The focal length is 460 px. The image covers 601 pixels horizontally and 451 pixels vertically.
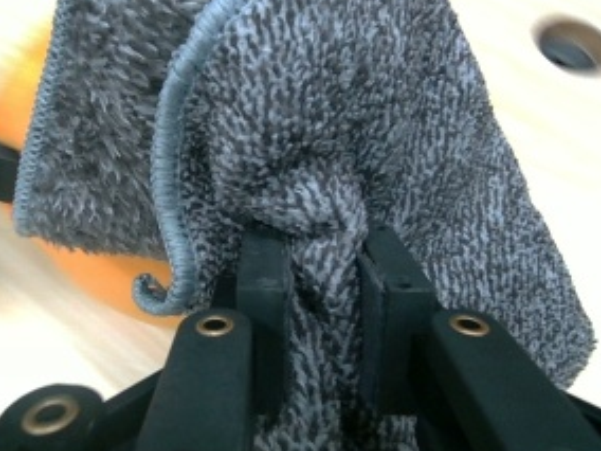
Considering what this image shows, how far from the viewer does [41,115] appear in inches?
4.03

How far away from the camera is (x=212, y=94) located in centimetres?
8.1

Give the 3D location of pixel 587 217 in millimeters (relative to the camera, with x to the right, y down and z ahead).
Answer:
(151, -5, 250)

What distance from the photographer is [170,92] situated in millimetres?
81

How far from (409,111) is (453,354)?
0.05 meters

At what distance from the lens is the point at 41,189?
0.11m

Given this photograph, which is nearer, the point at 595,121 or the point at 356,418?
the point at 356,418

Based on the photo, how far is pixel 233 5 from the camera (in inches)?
3.08

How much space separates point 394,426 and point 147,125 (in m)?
0.08

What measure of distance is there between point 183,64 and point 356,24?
3.2 cm

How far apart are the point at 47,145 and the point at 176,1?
48 mm

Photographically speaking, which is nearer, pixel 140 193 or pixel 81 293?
pixel 140 193

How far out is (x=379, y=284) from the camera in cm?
7.8

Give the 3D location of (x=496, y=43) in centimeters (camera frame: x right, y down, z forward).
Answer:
(12.6, -11.8, 30.3)

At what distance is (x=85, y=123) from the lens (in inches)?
3.85

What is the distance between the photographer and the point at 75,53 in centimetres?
9.2

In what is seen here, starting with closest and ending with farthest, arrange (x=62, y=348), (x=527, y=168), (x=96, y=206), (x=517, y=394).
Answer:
(x=517, y=394)
(x=96, y=206)
(x=62, y=348)
(x=527, y=168)

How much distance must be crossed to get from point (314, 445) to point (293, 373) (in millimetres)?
12

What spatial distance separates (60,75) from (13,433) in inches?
2.84

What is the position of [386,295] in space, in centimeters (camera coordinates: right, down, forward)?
(1.4, 1.1, 7.6)

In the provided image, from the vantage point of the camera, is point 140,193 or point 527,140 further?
point 527,140

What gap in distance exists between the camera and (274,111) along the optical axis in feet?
0.27

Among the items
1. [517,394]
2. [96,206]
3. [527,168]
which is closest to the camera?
[517,394]
